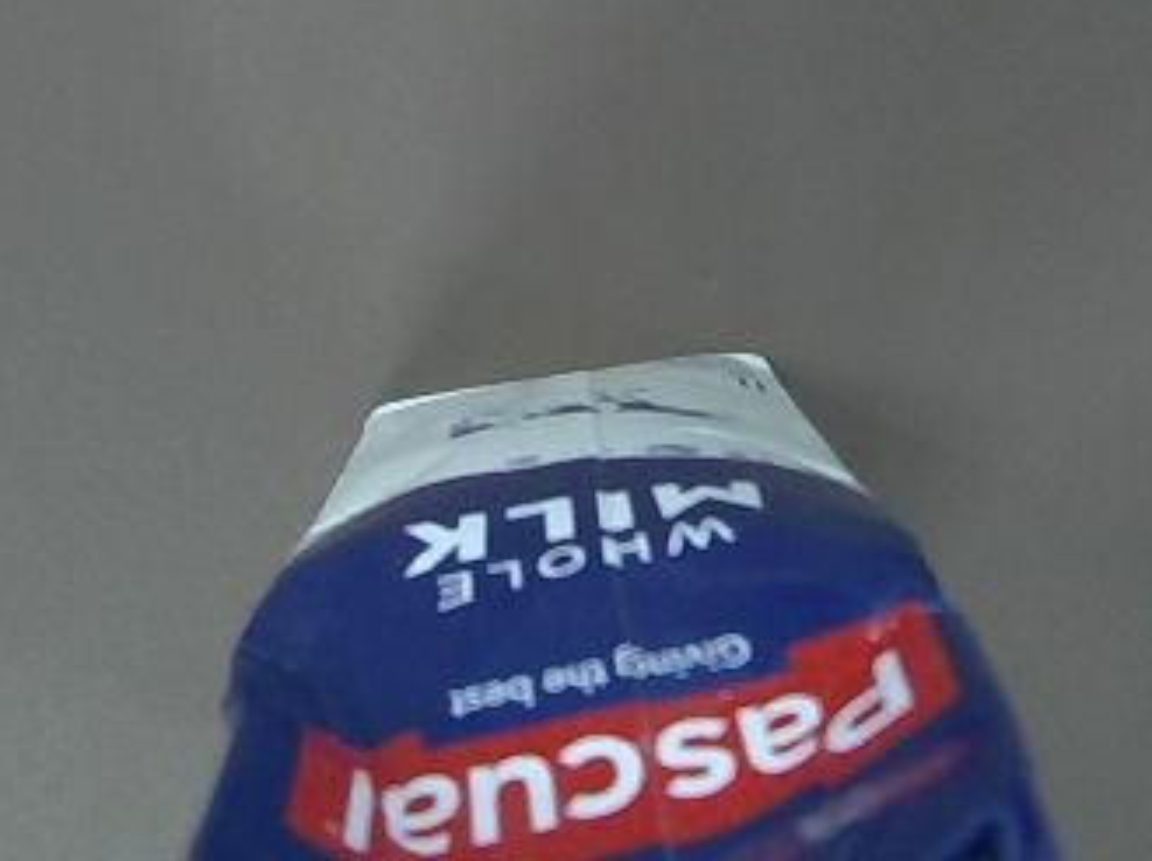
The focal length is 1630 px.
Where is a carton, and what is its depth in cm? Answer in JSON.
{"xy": [635, 754], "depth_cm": 14.2}
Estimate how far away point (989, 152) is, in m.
0.292
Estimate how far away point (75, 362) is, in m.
0.299
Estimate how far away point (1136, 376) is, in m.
0.291
